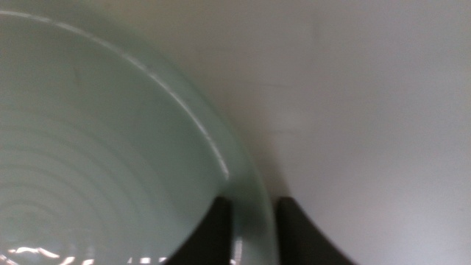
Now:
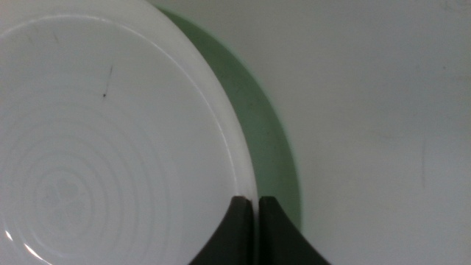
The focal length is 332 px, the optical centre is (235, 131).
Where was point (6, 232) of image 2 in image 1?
out of view
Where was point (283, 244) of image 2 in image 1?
on the gripper
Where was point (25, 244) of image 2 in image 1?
out of view
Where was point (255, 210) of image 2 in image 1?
on the gripper
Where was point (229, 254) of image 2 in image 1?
on the gripper
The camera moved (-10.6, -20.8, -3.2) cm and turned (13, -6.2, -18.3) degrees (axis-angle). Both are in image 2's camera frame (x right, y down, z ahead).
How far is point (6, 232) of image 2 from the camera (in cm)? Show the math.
In image 1: out of view, so can't triangulate
Depth by eye ≈ 15.2 cm
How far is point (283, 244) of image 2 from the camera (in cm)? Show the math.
In image 1: it moves with the camera, so can't triangulate
Depth by eye ≈ 8.4 cm
